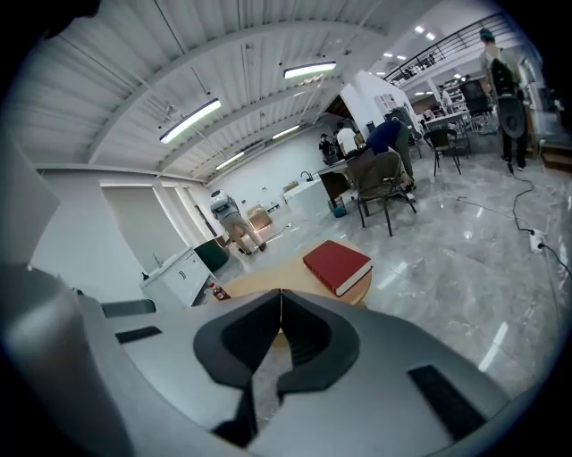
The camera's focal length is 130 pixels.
i need the depth for the spot at pixel 241,162
(in metres)
=> 4.97 meters
Depth of the book seen at 337,265 from the viewer in metres?
=> 0.49 meters
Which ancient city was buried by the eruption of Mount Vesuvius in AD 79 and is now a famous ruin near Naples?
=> Pompeii
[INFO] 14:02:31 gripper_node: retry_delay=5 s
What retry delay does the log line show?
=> 5 s
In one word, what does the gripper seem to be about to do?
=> Grasping
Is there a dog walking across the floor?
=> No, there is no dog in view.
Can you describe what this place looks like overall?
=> It is a bright, open indoor workspace with a white ribbed ceiling, long strip lights and a shiny grey marble-look floor. Several people are standing or bending around the room among chairs, tables and cabinets. In the foreground, a gripper points toward a round-edged wooden table with a red hardcover book on it.
